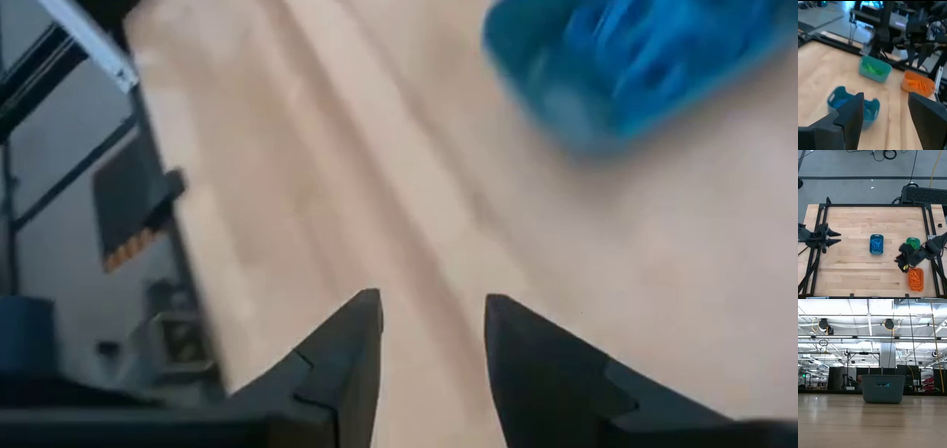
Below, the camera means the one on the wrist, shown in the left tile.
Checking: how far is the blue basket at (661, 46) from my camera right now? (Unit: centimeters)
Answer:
24.6
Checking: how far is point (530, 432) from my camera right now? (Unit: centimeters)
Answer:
8.1
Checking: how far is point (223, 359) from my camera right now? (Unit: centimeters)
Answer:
36.6
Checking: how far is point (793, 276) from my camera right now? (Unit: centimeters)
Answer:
23.0
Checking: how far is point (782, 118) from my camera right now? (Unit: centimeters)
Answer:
24.9
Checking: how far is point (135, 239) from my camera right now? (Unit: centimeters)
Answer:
171.8
